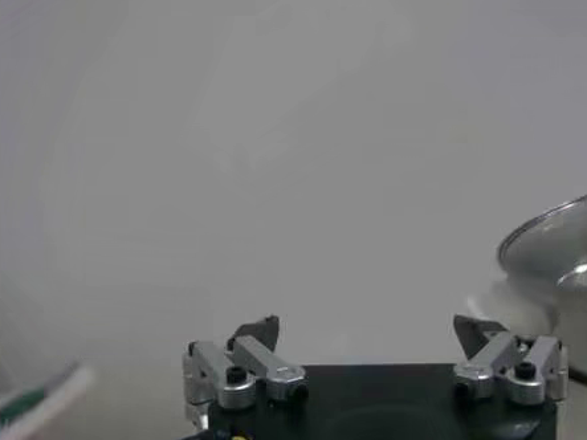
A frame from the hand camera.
Seen from the camera, the surface at column 174, row 72 lies at a depth of 64 cm.
Measured from the camera, the surface at column 297, row 66 is 61 cm away.
In the comparison between the surface at column 53, row 259 and the surface at column 484, row 428, the closer to the camera is the surface at column 484, row 428.
